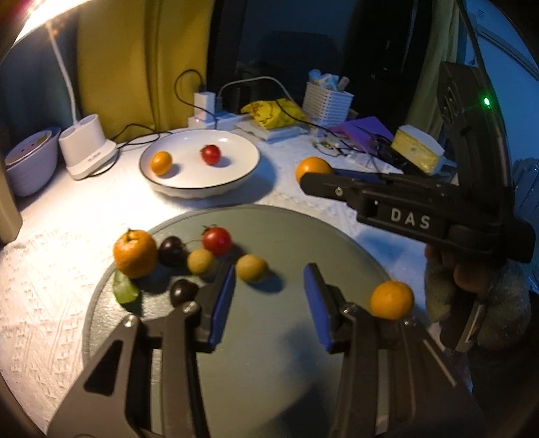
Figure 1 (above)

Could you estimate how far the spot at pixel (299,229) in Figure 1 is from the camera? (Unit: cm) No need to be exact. 24 cm
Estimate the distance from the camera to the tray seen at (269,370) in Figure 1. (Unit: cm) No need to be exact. 13 cm
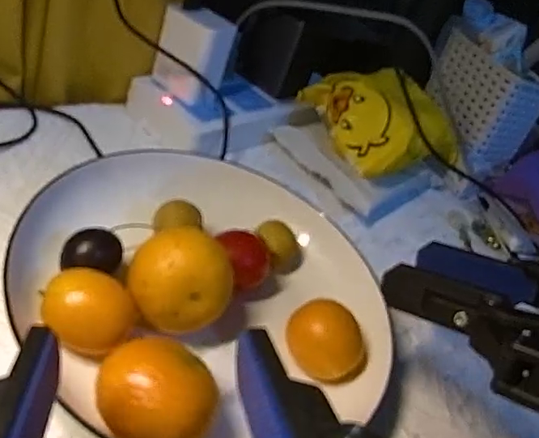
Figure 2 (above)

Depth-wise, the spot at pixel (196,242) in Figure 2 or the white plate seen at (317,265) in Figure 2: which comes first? the spot at pixel (196,242) in Figure 2
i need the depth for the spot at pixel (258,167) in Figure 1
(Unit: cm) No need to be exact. 32 cm
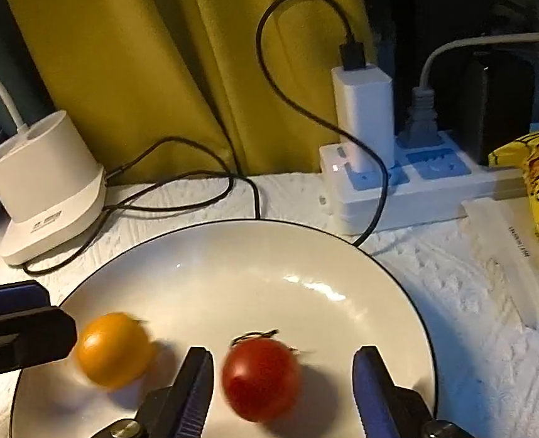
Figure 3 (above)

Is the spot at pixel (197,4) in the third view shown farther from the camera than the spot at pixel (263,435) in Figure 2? yes
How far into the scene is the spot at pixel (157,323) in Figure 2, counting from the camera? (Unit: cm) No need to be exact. 19 cm
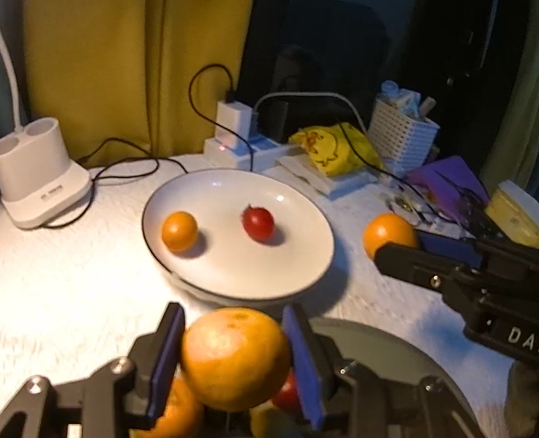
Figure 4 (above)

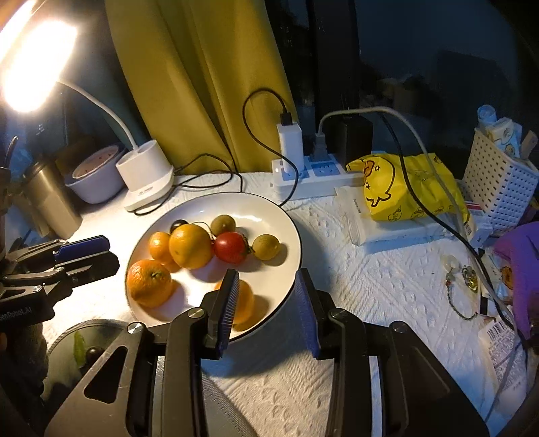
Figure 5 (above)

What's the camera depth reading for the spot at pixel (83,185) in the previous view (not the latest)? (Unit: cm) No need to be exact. 26 cm
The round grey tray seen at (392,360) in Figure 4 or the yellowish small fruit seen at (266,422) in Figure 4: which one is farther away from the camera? the round grey tray
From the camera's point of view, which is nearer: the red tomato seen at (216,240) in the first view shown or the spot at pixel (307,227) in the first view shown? the red tomato seen at (216,240) in the first view shown
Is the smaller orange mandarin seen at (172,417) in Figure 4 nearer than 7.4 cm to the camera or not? no
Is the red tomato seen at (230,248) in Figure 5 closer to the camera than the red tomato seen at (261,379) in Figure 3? no
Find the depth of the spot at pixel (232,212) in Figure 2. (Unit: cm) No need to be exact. 27 cm
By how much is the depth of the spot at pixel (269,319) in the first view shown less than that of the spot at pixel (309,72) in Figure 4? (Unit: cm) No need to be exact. 35 cm
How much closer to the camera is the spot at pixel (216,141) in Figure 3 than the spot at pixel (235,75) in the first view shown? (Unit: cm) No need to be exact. 13 cm
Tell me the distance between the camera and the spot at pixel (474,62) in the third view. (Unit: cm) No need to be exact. 18 cm
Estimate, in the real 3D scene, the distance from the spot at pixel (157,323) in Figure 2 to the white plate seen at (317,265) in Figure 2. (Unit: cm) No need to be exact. 10 cm
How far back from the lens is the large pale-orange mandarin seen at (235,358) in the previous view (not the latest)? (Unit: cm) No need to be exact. 9 cm
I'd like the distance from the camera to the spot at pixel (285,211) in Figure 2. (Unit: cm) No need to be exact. 28 cm
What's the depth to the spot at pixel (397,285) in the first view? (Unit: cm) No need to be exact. 16 cm
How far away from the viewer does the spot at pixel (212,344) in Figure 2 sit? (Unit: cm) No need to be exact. 21 cm
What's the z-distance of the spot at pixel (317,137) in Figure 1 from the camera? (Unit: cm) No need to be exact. 45 cm
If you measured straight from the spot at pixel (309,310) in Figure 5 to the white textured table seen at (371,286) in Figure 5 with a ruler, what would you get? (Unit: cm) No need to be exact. 11 cm
